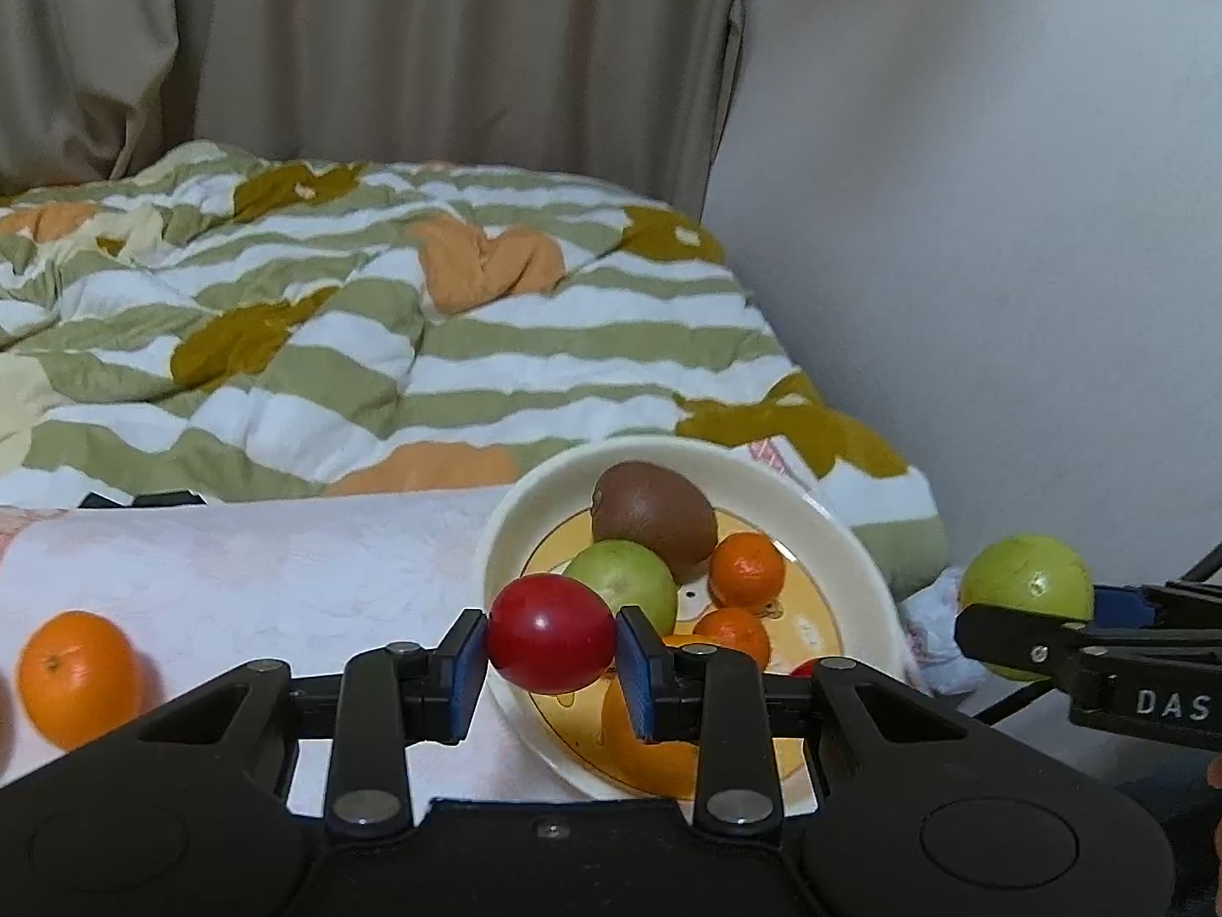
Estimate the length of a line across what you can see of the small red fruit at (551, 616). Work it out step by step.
True size ≈ 2.9 cm
Opposite edges: (551, 573), (551, 695)
Size in the image = 695 - 573 = 122 px
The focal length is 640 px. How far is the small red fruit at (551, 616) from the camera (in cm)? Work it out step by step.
Distance = focal length · true size / size in the image = 640 · 2.9 / 122 = 15.2 cm
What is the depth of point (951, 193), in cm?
63.7
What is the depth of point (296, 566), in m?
0.277
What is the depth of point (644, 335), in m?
0.774
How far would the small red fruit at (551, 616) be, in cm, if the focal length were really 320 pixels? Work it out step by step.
Distance = focal length · true size / size in the image = 320 · 2.9 / 122 = 7.6 cm
